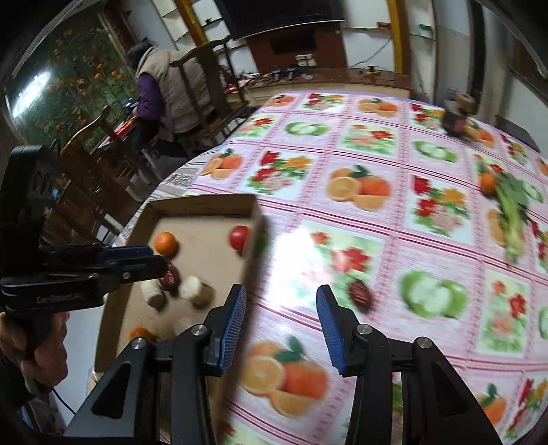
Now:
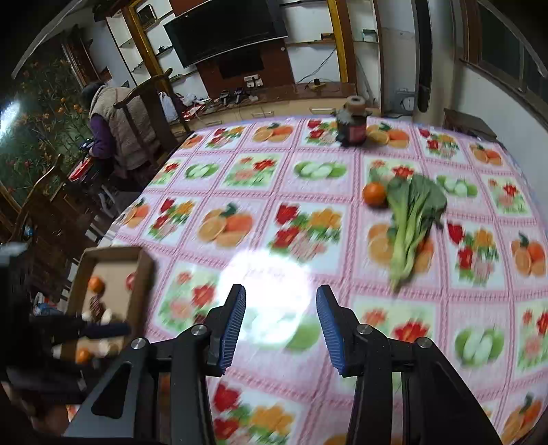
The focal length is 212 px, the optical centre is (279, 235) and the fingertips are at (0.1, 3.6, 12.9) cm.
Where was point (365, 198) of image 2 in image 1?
[482, 185]
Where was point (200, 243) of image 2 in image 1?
[331, 202]
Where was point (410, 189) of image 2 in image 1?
[510, 185]
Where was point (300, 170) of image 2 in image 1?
[419, 147]
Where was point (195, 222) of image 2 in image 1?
[316, 179]
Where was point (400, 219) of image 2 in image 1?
[510, 209]
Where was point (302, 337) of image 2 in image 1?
[453, 304]
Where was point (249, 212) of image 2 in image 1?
[383, 177]
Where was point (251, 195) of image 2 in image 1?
[379, 161]
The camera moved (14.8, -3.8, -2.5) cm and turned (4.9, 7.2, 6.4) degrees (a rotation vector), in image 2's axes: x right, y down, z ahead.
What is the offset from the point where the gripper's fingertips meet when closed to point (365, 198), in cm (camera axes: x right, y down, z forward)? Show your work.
In image 1: (482, 185)
Lens distortion: too large to triangulate
Depth ≈ 26.1 cm
Right of the camera ≈ 11.5 cm
Down from the camera ≈ -5.0 cm
Offset = (right, down, depth) - fingertips = (11.5, -5.0, 26.1) - (0.1, 3.6, 12.9) = (11.4, -8.6, 13.2) cm
Between the fingers? no
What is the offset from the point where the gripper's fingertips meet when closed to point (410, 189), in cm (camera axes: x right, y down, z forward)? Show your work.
In image 1: (510, 185)
Lens distortion: too large to triangulate
Depth ≈ 24.7 cm
Right of the camera ≈ 18.1 cm
Down from the camera ≈ -6.4 cm
Offset = (right, down, depth) - fingertips = (18.1, -6.4, 24.7) - (0.1, 3.6, 12.9) = (18.0, -10.0, 11.8) cm
Between the fingers? no
